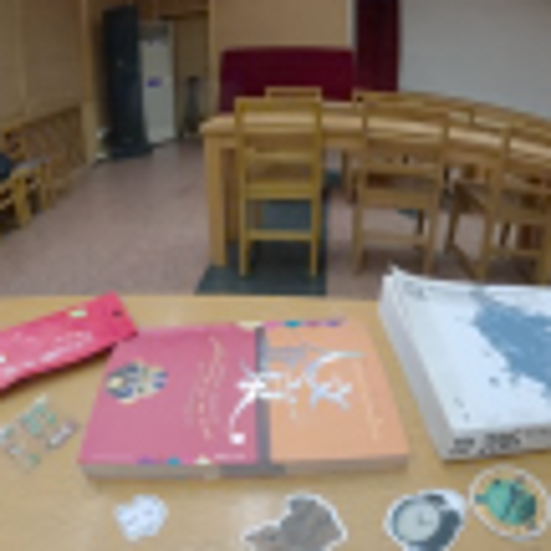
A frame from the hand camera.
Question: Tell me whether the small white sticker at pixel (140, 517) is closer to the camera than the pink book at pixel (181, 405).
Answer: yes

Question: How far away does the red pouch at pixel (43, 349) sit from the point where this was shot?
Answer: around 38.8 centimetres

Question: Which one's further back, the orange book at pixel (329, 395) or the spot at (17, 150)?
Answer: the spot at (17, 150)

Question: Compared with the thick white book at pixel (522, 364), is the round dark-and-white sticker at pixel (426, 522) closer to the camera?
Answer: yes

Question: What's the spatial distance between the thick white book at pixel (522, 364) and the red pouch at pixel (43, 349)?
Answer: around 43.6 centimetres

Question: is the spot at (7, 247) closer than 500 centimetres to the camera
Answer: yes

